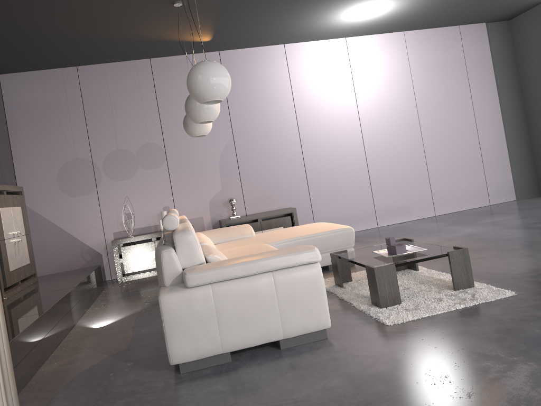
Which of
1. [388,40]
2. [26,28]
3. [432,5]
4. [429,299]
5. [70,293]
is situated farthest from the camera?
[388,40]

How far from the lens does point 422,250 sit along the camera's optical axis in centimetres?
333

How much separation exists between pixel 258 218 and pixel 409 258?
3441 millimetres

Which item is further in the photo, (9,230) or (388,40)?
(388,40)

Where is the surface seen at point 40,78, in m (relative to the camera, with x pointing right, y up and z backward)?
(-3.14, 1.39, -6.40)

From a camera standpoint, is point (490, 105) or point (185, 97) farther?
point (490, 105)

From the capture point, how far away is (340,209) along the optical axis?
23.5 ft

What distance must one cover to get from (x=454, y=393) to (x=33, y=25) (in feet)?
16.7

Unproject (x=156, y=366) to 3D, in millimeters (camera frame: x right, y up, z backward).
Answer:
(-663, -1087, -2725)

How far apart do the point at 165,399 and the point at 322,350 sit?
85 cm

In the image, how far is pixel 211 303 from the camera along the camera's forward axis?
2.55 meters

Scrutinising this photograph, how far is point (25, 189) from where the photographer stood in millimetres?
6302

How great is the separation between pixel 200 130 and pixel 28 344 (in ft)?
8.44

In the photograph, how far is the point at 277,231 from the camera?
17.1ft

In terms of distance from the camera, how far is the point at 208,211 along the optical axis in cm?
677

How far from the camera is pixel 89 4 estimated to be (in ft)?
15.3

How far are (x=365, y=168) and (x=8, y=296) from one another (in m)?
5.05

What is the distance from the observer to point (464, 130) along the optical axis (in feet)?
25.1

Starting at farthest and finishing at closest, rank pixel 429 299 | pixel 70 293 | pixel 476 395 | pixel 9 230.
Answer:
pixel 9 230, pixel 70 293, pixel 429 299, pixel 476 395

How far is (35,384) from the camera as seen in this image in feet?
9.11

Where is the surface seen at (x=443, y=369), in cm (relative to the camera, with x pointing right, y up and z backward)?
(77, -84, -207)

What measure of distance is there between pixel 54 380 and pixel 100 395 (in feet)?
1.75

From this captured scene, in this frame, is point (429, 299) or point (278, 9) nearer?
point (429, 299)
